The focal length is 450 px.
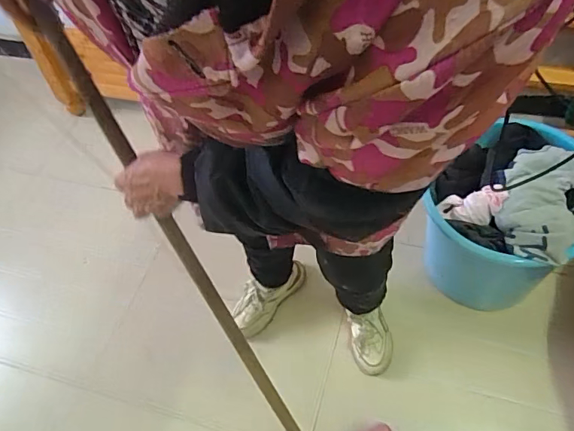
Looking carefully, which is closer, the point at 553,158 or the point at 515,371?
the point at 553,158

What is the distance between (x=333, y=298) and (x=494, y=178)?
0.535 metres

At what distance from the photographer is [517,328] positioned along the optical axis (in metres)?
1.111

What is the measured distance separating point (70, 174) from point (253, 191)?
147.9cm

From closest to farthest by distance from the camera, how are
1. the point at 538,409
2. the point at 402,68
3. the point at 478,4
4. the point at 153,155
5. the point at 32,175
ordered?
the point at 478,4 < the point at 402,68 < the point at 153,155 < the point at 538,409 < the point at 32,175

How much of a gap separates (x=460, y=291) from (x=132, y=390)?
2.852 ft

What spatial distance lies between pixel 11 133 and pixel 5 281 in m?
0.618

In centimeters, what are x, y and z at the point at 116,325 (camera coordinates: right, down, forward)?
(-47.6, 30.9, 129.1)

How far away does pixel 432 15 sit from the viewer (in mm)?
171

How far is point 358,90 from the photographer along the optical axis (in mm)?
207

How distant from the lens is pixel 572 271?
3.637 feet

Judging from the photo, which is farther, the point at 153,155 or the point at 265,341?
the point at 265,341

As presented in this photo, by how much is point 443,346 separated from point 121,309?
902 millimetres

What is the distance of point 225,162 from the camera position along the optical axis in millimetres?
427

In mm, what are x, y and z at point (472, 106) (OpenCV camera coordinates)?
(93, -54, 218)

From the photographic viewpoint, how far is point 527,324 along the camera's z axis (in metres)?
1.105

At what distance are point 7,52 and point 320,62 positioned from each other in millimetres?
2125

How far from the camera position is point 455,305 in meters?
1.187

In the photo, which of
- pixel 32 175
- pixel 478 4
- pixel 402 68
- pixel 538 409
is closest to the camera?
pixel 478 4

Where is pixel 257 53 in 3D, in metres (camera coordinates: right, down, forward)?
(-0.012, -0.065, 0.183)

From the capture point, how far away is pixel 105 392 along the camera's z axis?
3.931 feet

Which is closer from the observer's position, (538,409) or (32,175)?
(538,409)

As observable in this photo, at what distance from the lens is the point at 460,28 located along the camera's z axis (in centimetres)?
16.8
